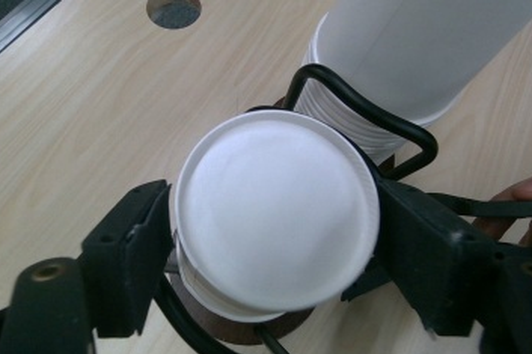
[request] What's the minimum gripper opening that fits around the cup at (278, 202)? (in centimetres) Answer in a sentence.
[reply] Width-wise, the cup at (278, 202) comes in at 5.0 cm.
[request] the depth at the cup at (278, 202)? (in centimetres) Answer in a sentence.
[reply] The depth of the cup at (278, 202) is 8.1 cm.
